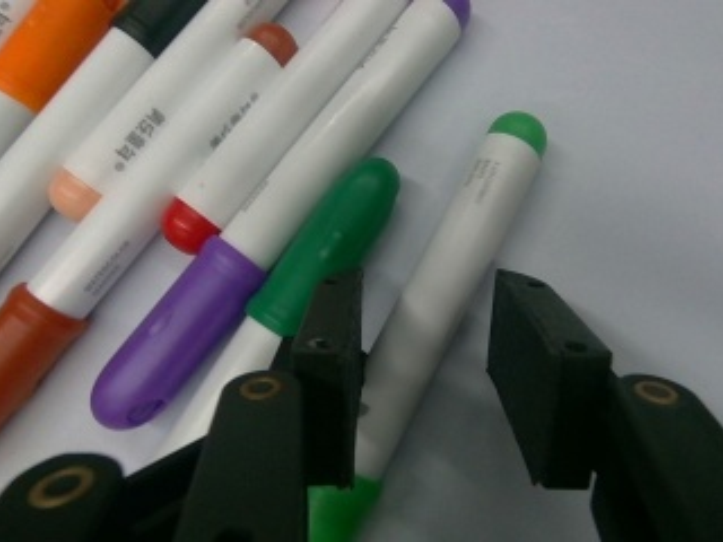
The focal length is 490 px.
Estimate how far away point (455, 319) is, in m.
0.112
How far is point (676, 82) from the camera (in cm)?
13.0
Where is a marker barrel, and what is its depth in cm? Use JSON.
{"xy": [114, 145], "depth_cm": 12.2}
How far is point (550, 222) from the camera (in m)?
0.123
